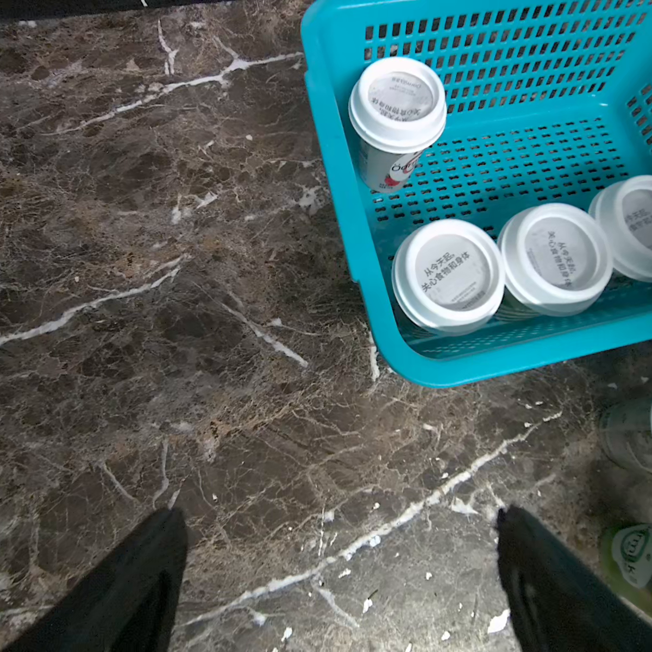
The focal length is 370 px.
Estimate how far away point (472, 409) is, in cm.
28.5
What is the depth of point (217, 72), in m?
0.364
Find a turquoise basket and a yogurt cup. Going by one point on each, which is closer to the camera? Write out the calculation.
Turquoise basket: at (597, 91), depth ≈ 36.5 cm
Yogurt cup: at (399, 107), depth ≈ 27.3 cm
Comparison: 27.3 < 36.5
Closer to the camera: yogurt cup
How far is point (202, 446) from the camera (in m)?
0.266
